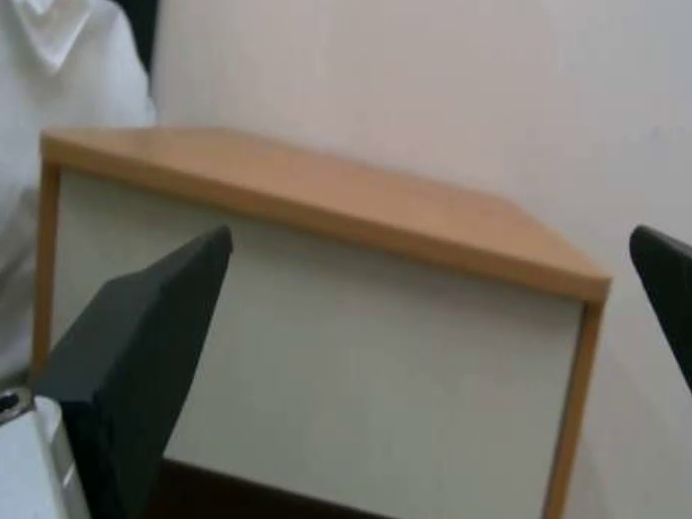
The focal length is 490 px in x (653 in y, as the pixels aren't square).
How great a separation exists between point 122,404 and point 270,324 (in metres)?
0.254

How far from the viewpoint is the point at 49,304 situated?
1.155 feet

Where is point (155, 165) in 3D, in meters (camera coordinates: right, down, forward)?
(-0.120, -0.045, 0.315)

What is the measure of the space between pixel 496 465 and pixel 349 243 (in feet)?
0.511

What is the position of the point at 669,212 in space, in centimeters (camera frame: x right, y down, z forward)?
(42.3, -4.6, 59.6)

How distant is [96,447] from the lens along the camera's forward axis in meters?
0.075

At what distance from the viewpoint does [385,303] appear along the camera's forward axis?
0.321 m

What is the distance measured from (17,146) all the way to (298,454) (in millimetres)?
290

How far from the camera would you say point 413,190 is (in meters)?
0.475

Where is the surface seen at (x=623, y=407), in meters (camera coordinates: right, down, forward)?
(0.383, 0.154, 0.645)

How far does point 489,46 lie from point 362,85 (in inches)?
6.52

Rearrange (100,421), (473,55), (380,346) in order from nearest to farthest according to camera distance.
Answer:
(100,421)
(380,346)
(473,55)

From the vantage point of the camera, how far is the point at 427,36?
60.0cm

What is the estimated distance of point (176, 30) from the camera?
63.6cm

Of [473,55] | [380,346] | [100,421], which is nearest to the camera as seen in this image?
[100,421]

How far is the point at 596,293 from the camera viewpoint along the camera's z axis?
11.66 inches

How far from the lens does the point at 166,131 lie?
0.484m

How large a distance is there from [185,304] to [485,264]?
0.230m

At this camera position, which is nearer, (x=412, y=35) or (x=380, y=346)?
(x=380, y=346)

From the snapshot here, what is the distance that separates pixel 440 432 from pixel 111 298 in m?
0.278

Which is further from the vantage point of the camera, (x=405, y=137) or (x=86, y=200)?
(x=405, y=137)

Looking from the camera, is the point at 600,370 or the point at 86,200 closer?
the point at 86,200

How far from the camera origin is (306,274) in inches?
12.72
